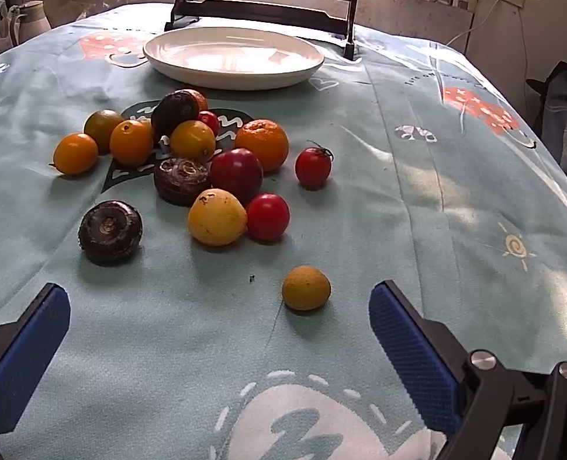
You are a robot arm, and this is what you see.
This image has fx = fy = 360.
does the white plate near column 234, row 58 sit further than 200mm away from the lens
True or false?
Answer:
true
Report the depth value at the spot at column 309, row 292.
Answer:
196mm
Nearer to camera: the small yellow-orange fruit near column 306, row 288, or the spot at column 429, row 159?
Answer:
the small yellow-orange fruit near column 306, row 288
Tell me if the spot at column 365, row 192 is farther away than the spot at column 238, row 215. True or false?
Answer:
true
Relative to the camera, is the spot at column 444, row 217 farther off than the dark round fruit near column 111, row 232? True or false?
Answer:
true
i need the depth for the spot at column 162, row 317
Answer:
186mm
